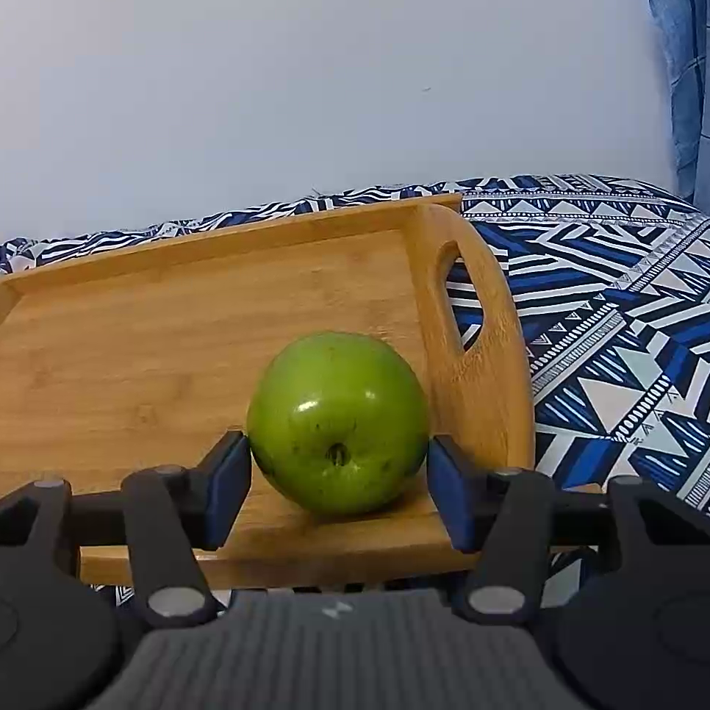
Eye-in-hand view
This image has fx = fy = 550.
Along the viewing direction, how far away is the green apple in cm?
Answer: 13.1 centimetres
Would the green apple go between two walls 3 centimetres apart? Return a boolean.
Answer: False
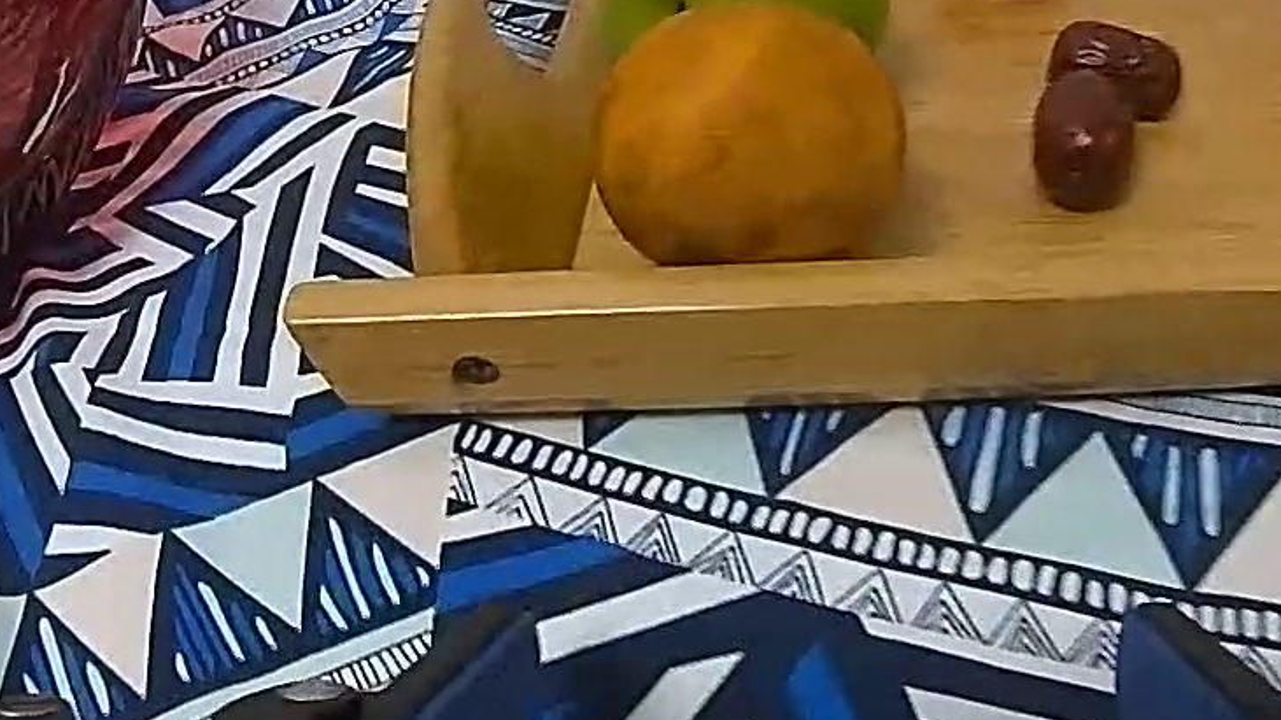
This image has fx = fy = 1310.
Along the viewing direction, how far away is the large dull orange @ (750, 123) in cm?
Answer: 19.4 centimetres
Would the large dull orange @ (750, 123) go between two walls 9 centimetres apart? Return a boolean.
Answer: True
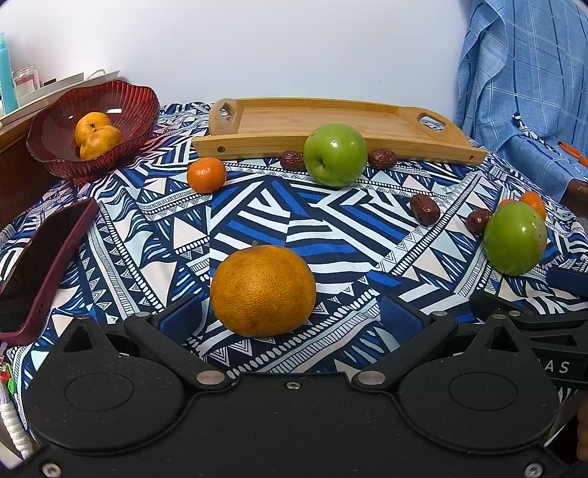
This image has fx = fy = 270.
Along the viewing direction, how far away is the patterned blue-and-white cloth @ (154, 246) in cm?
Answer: 18.1 centimetres
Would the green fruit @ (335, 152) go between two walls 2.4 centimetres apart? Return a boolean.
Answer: False
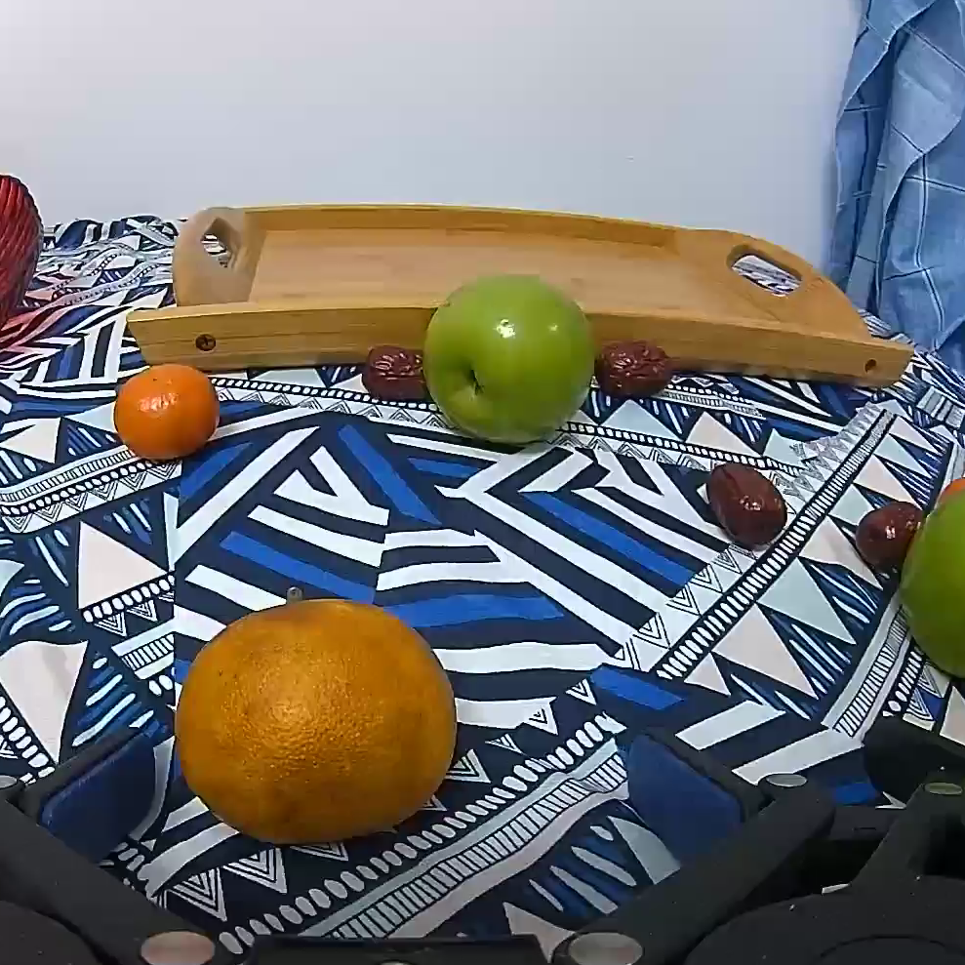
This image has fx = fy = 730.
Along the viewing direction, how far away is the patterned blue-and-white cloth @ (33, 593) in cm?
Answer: 18.3 centimetres
